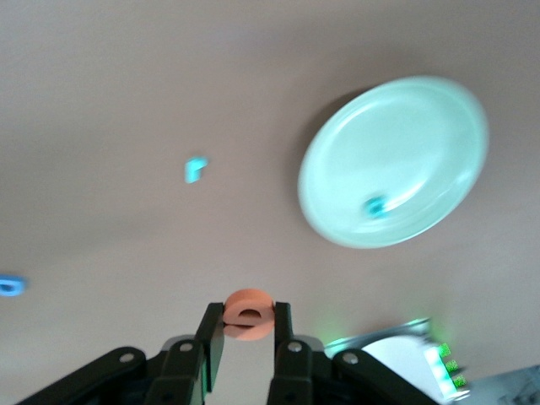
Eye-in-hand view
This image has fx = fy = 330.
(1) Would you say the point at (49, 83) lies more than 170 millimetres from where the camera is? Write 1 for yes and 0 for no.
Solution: 1
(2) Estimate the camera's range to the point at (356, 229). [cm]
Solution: Approx. 40.0 centimetres
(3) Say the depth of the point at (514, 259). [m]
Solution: Approx. 0.488 metres
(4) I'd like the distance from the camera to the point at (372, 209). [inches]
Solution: Approx. 15.4 inches
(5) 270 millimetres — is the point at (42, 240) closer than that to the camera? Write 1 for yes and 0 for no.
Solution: 0
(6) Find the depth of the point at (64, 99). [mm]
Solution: Approx. 292 millimetres
